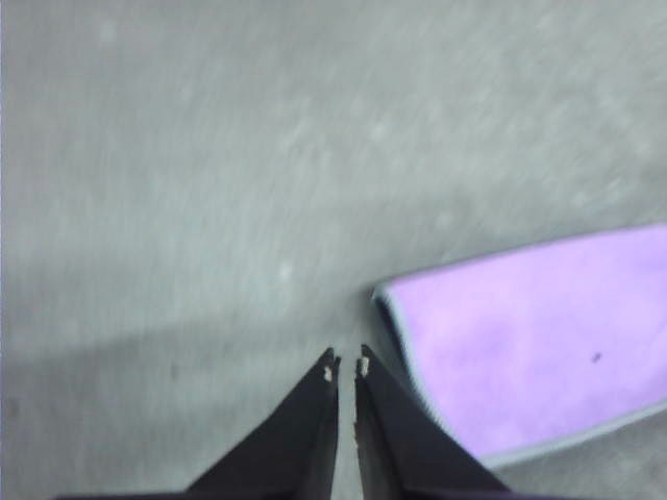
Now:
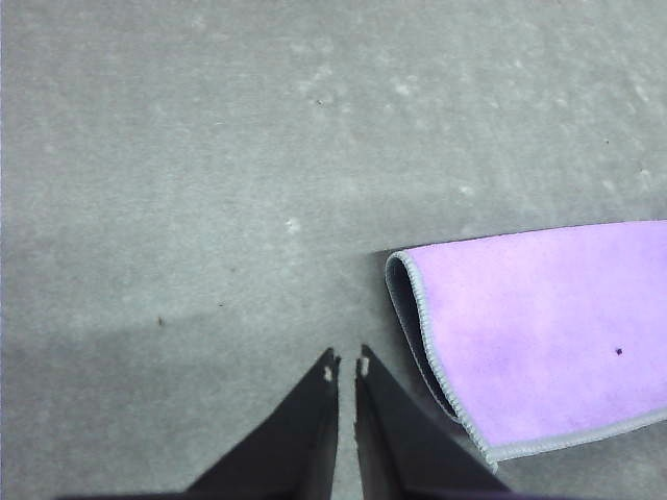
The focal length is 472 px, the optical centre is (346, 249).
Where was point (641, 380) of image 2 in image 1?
[619, 382]
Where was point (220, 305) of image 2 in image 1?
[225, 346]
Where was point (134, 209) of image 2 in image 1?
[144, 272]
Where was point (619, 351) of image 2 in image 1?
[597, 358]
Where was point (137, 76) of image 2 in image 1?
[137, 151]
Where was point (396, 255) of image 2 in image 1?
[380, 291]
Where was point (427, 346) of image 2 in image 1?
[410, 371]
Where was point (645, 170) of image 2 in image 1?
[615, 180]
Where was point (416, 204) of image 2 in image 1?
[396, 238]
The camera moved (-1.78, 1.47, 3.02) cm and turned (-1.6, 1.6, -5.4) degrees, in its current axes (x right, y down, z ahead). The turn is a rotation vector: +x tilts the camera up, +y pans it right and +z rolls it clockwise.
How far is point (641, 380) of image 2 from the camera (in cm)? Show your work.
Match in image 1: (619, 382)
Lens distortion: small
Corrected for the turn = (619, 382) rotated by (1.6, -1.6, 5.4) degrees = (587, 390)
Disparity in x = 587 - 641 = -54 px
Pixels from centre = 587 - 346 = 241 px
Depth = (focal length * move right - pixels from centre * move ahead) / disparity = (472 * (-1.78) - 241 * 3.02) / (-54) = (-840.16 - 727.82) / (-54) = -1567.98 / (-54) = 29.0 cm
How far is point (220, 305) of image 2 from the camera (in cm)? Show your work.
Match in image 1: (225, 346)
Lens distortion: small
Corrected for the turn = (225, 346) rotated by (1.6, -1.6, 5.4) degrees = (203, 321)
Disparity in x = 203 - 220 = -17 px
Pixels from centre = 203 - 346 = -143 px
Depth = (focal length * move right - pixels from centre * move ahead) / disparity = (472 * (-1.78) - (-143) * 3.02) / (-17) = (-840.16 - (-431.86)) / (-17) = -408.3 / (-17) = 24.0 cm
